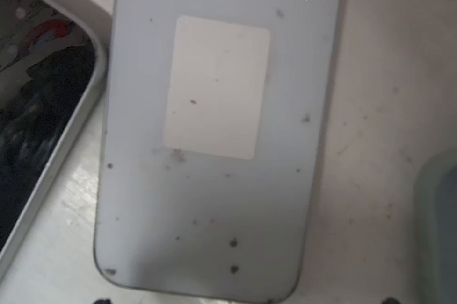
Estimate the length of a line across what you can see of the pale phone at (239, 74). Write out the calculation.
Actual size: about 7.1 cm
Opposite edges: (110, 61), (328, 83)
Size in pixels = sqrt((328 - 110)^2 + (83 - 61)^2) = 219 px
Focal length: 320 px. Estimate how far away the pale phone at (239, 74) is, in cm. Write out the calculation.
Depth = focal length * actual size / size in pixels = 320 * 7.1 / 219 = 10.4 cm
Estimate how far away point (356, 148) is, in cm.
11.1
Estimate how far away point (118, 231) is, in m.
0.104
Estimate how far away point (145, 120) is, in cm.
10.4
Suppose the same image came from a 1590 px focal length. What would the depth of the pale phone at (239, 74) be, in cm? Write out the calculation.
Depth = focal length * actual size / size in pixels = 1590 * 7.1 / 219 = 51.5 cm
